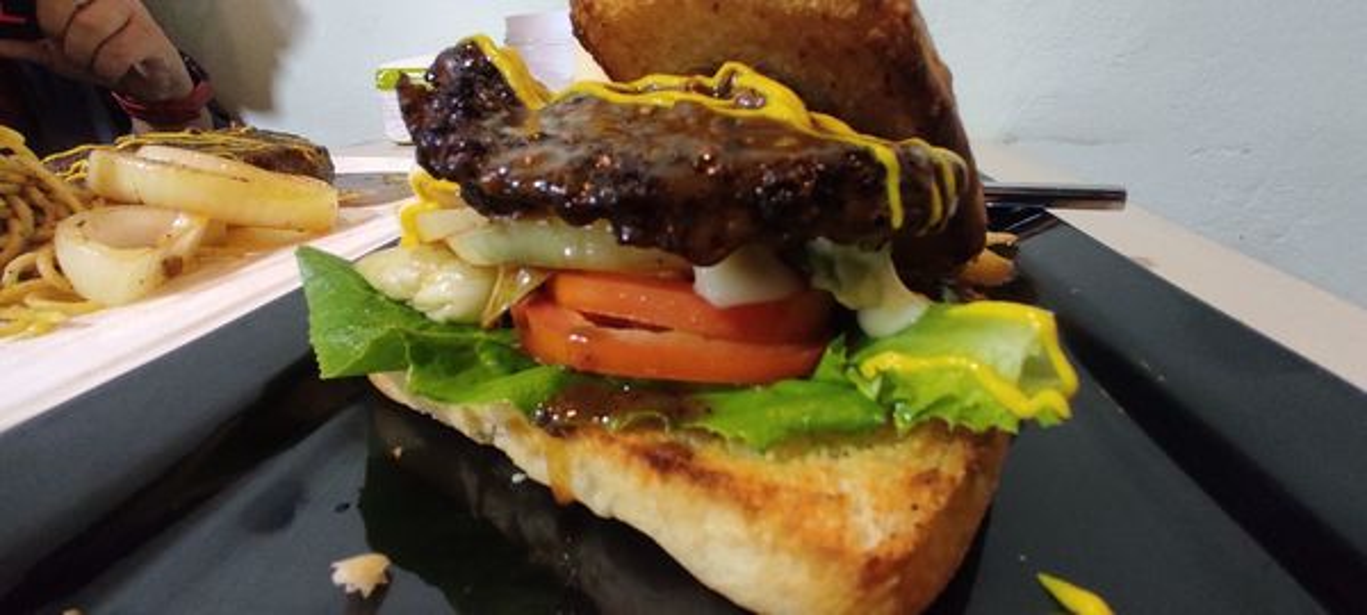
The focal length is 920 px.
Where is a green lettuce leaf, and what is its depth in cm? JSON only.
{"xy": [832, 399], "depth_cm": 19.1}
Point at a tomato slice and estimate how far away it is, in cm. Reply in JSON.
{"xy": [655, 349], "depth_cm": 19.9}
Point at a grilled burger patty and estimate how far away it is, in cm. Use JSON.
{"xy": [668, 165], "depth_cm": 17.6}
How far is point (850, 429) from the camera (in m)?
0.187
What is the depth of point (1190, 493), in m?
0.200
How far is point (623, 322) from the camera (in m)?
0.211
